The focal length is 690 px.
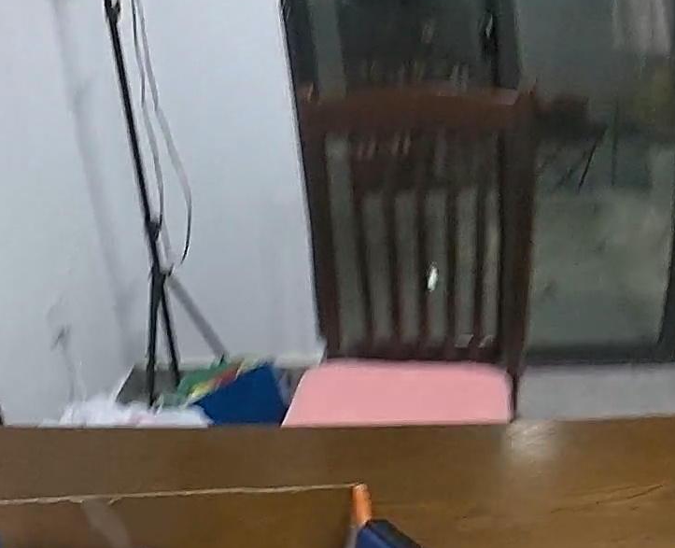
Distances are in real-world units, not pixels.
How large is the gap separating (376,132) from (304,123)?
0.390ft

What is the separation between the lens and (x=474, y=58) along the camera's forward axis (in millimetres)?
1845

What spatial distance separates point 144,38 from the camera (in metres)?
1.70

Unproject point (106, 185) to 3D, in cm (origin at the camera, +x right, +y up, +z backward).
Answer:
(-63.3, 25.8, -185.5)

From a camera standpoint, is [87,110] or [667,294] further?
[667,294]

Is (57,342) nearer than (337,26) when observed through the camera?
Yes

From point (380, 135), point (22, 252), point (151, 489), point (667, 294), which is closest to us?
point (151, 489)

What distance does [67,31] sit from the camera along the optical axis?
66.29 inches

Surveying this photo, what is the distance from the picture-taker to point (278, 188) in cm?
189.3

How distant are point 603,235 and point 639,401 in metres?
0.49

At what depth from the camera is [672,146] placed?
1.87m

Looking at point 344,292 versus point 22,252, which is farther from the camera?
point 344,292

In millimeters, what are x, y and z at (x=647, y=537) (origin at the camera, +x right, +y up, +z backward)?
(243, -184, -460)

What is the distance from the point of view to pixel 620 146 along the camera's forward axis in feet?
6.21

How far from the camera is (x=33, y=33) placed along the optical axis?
1558 mm

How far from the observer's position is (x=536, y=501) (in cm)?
50.9

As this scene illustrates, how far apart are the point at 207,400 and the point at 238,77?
0.84 metres

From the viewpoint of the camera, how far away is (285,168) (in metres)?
1.88

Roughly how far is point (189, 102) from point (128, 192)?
31.5 cm

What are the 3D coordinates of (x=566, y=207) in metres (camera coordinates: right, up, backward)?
(0.683, 0.207, -1.977)

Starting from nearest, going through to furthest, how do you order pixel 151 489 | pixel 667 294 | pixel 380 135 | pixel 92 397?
pixel 151 489, pixel 380 135, pixel 92 397, pixel 667 294

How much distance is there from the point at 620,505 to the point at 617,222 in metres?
1.65

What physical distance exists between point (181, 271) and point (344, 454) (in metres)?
1.45
